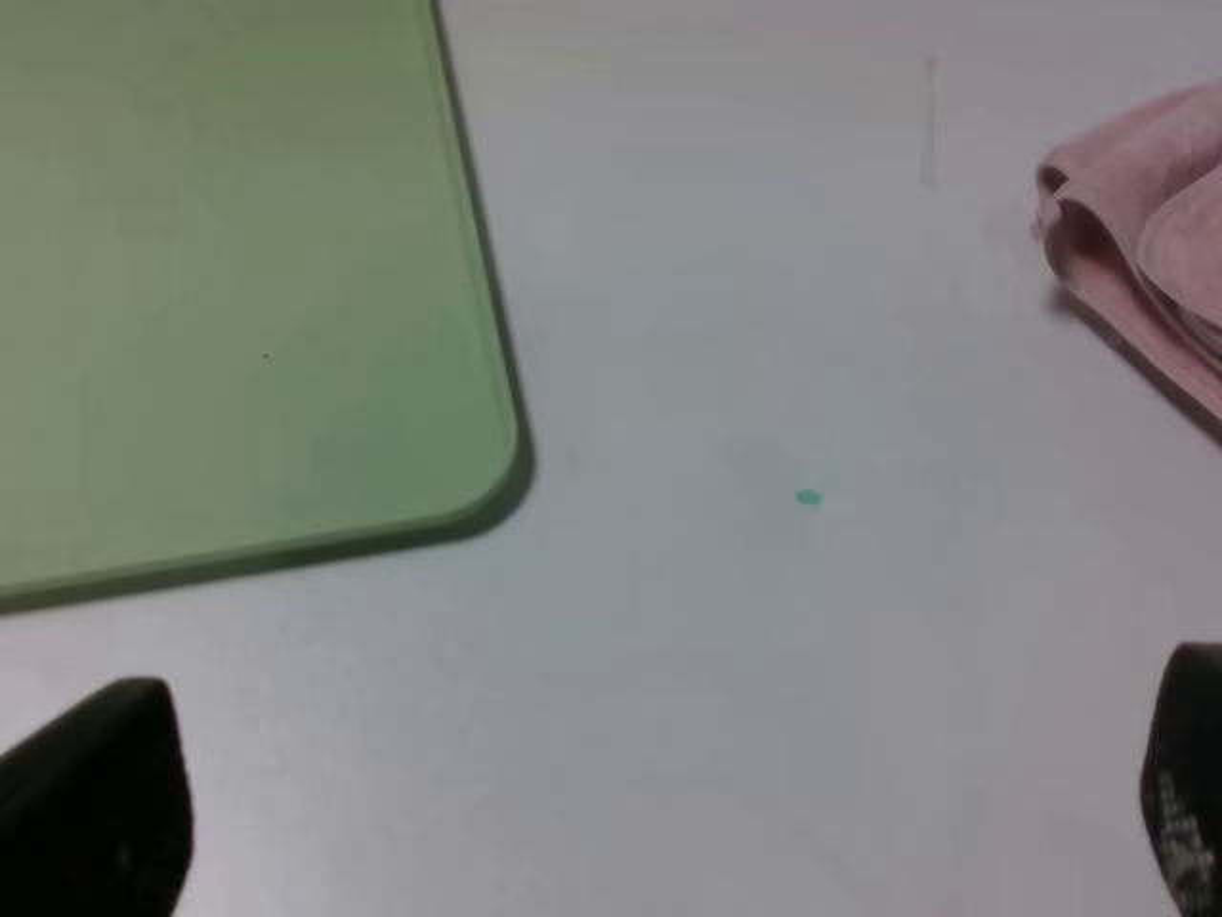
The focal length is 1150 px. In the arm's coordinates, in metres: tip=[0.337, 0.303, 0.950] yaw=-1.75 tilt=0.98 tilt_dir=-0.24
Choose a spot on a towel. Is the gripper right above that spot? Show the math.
Towel: at (1146, 251)
Spot straight below the gripper: below the image
Gap right in the image ≈ 0.205 m
Gap up in the image ≈ 0.249 m
Image right, in the arm's axes = (cos(yaw), sin(yaw)) = (cos(-1.75), sin(-1.75)) = (-0.178, -0.984)
Image up, in the arm's axes = (-sin(yaw), cos(yaw)) = (0.984, -0.178)
Move = gap right × image right + gap up × image up = 0.205 × (-0.178, -0.984) + 0.249 × (0.984, -0.178) = (0.209, -0.246) m
Target = tip + move = (0.337, 0.303) + (0.209, -0.246) = (0.546, 0.057) m
Length of the move = √(0.209² + (-0.246)²) = 0.323 m
Lined up (within 0.02 m)? 0.323 ≥ 0.02, so no
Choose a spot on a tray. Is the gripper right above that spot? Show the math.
Tray: at (231, 287)
Spot straight below the gripper: below the image
Gap right in the image ≈ -0.129 m
Gap up in the image ≈ 0.259 m
Image right, in the arm's axes = (cos(yaw), sin(yaw)) = (cos(-1.75), sin(-1.75)) = (-0.178, -0.984)
Image up, in the arm's axes = (-sin(yaw), cos(yaw)) = (0.984, -0.178)
Move = gap right × image right + gap up × image up = -0.129 × (-0.178, -0.984) + 0.259 × (0.984, -0.178) = (0.278, 0.081) m
Target = tip + move = (0.337, 0.303) + (0.278, 0.081) = (0.615, 0.384) m
Length of the move = √(0.278² + 0.081²) = 0.290 m
Lined up (within 0.02 m)? 0.290 ≥ 0.02, so no
